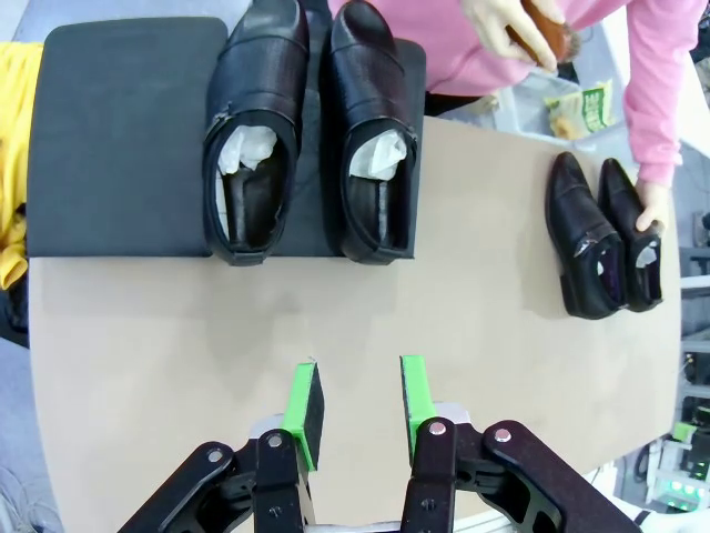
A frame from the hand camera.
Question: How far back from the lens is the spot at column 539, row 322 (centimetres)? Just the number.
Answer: 58.0

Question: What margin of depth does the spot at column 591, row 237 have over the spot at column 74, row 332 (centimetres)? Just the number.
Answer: 14.3

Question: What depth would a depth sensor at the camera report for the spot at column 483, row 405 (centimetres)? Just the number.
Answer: 54.1

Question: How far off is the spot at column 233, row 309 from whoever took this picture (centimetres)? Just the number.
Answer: 45.0

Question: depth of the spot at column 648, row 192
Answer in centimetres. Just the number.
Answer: 54.7

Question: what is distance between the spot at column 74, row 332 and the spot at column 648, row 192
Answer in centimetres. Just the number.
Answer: 86.3

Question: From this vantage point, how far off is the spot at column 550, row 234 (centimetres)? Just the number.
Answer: 59.6

